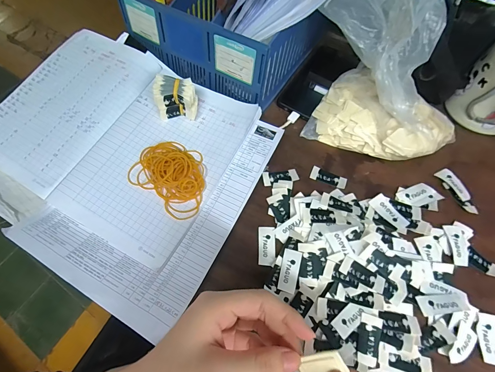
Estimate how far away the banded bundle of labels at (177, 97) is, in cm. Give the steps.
Edges: (165, 74), (165, 120)
True size: about 6.1 cm
Size in the image = 120 - 74 = 46 px
Focal length: about 280 px
Distance from the camera = focal length * true size / size in the image = 280 * 6.1 / 46 = 37.1 cm
